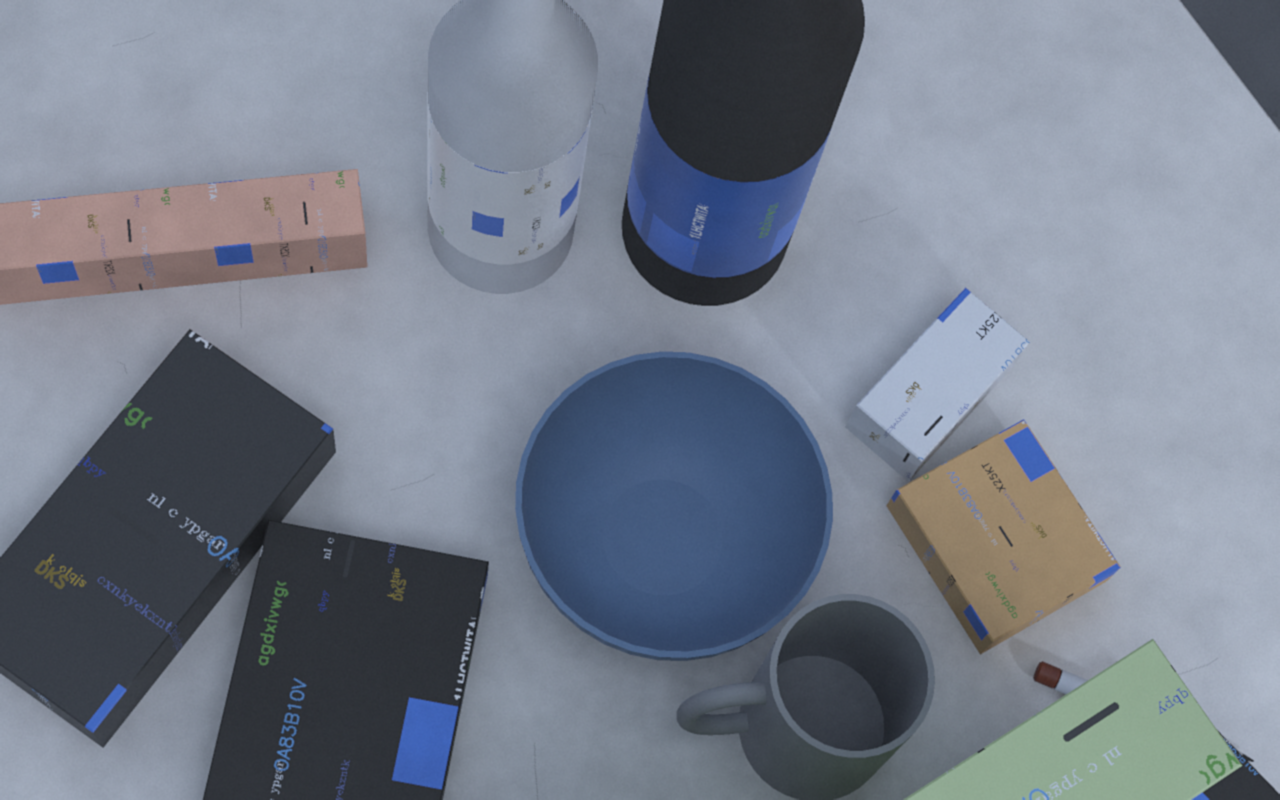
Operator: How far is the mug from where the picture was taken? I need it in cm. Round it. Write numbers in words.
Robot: One hundred eighteen centimetres
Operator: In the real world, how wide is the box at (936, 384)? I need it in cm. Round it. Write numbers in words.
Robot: Four centimetres
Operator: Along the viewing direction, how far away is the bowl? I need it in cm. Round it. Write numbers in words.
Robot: One hundred twenty centimetres
